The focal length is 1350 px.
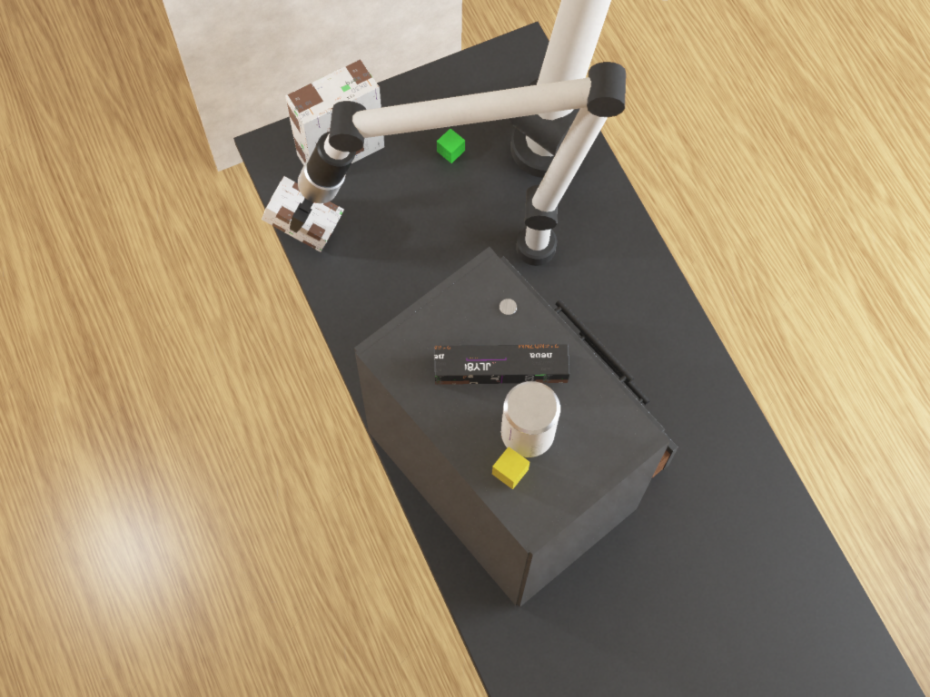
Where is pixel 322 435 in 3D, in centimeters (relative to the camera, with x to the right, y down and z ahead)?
(-31.4, 19.2, 297.8)

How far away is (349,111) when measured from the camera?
6.604 feet

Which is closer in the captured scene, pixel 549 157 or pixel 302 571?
pixel 549 157

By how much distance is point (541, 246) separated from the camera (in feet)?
7.64

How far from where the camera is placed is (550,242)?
7.698ft

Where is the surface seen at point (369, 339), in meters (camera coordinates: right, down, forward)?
(-0.137, -0.012, 1.923)

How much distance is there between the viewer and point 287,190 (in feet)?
7.49

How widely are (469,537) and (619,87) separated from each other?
2.375ft

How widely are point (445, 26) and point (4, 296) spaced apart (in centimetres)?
118.6

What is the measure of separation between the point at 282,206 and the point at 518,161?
17.34 inches

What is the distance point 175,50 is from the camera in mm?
3348

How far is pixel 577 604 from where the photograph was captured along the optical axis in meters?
2.15

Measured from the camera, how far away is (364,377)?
197.2 cm

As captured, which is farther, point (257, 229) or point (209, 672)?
point (257, 229)

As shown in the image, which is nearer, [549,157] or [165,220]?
[549,157]

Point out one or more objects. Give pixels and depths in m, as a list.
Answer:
- box (315, 221): 2.286 m
- block (510, 467): 1.818 m

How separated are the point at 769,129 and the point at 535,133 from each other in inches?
45.06

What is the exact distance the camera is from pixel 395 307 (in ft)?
7.66
